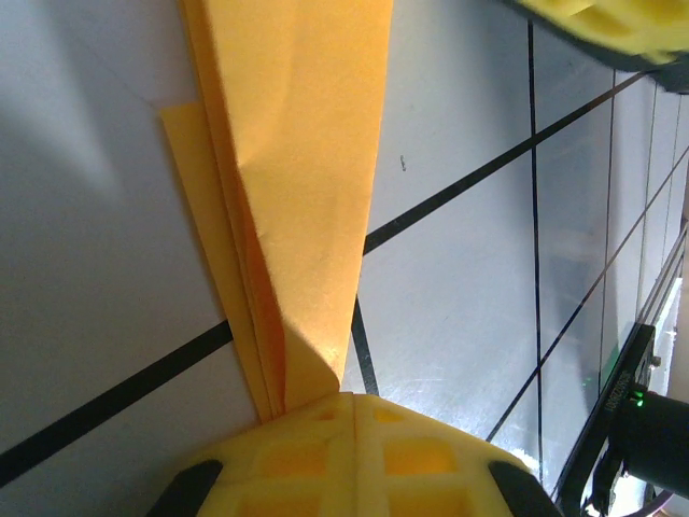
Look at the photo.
Query: From the gripper's perspective, how far above or below its aim is the orange-yellow paper at column 291, row 70, in centimetres? No need to be exact.
Result: 7cm up
